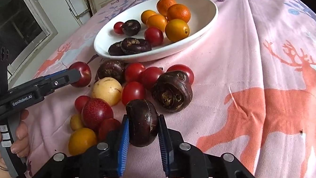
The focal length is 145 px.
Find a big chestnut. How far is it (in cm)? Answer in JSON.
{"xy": [172, 91], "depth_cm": 13.5}
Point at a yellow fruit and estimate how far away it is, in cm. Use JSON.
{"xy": [106, 91], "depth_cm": 17.7}
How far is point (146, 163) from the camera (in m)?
0.12
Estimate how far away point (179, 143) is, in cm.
8.2
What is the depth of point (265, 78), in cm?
12.6
